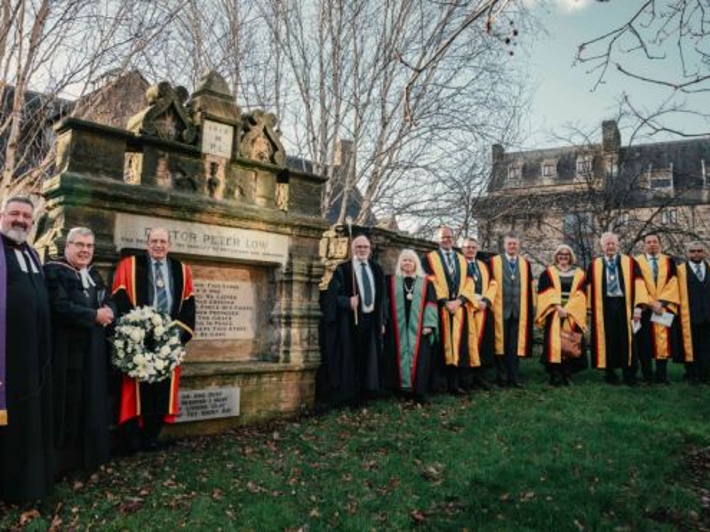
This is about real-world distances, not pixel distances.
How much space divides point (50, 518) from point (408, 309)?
4.99m

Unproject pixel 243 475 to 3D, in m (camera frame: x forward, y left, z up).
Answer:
(4.71, 0.95, -1.78)

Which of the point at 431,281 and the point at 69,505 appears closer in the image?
the point at 69,505

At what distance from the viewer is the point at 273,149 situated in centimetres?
710

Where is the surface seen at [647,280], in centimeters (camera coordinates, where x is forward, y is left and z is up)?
(902, -464, -23)

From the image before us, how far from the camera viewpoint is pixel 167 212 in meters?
5.91

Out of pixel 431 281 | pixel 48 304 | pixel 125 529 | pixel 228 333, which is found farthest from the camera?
pixel 431 281

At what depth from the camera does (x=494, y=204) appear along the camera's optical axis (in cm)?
1680

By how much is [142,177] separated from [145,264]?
1.01 m

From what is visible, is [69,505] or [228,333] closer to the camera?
[69,505]

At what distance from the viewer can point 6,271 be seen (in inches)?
160

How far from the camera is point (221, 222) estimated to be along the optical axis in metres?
6.36

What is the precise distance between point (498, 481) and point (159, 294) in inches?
140

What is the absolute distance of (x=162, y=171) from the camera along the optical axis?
236 inches

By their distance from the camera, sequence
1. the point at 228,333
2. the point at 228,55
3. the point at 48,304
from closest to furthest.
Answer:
the point at 48,304 < the point at 228,333 < the point at 228,55

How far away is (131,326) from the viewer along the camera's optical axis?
4.96 m

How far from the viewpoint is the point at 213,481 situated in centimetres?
450

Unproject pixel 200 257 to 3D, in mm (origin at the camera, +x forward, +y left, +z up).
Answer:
(6231, 1750, 98)

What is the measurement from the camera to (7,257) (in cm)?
411

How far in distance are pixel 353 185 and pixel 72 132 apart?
7.71 meters

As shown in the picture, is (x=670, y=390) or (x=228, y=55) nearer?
(x=670, y=390)

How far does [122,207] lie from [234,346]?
2.12 m

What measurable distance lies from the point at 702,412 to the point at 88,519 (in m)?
6.71
